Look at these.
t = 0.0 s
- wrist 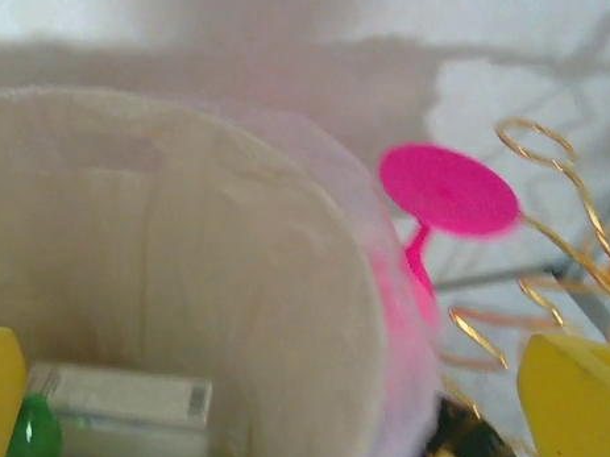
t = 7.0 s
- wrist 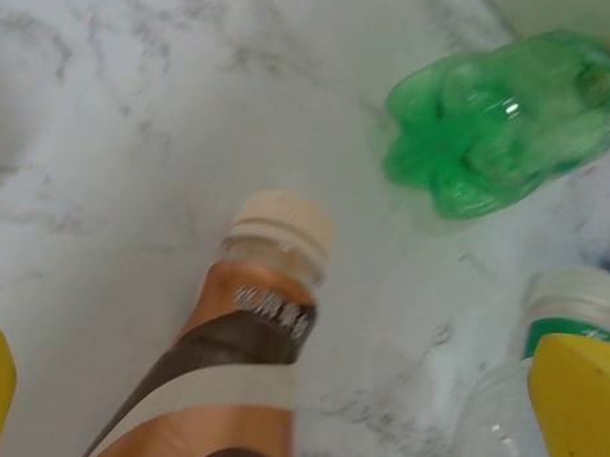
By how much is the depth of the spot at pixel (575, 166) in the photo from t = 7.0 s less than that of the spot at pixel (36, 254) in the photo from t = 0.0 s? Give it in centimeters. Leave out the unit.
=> 11.6
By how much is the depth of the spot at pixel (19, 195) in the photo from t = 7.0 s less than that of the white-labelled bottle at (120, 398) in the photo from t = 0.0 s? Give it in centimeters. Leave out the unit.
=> 20.3
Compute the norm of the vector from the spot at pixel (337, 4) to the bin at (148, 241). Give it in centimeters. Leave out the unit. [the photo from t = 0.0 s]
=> 20.3
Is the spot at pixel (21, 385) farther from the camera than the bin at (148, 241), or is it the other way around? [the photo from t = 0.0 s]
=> bin at (148, 241)
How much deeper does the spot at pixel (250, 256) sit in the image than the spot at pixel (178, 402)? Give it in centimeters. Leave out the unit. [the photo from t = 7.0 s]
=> 3.0
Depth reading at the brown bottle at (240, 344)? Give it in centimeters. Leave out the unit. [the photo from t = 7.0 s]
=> 13.0
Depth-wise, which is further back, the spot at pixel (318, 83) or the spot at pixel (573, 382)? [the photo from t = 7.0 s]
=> spot at pixel (318, 83)
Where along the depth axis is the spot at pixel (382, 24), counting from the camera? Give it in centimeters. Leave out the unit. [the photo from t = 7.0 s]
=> 22.9
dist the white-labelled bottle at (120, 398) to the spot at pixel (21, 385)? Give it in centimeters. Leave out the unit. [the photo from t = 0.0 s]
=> 27.3
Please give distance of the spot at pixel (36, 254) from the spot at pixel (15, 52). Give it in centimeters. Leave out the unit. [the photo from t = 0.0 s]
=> 13.4
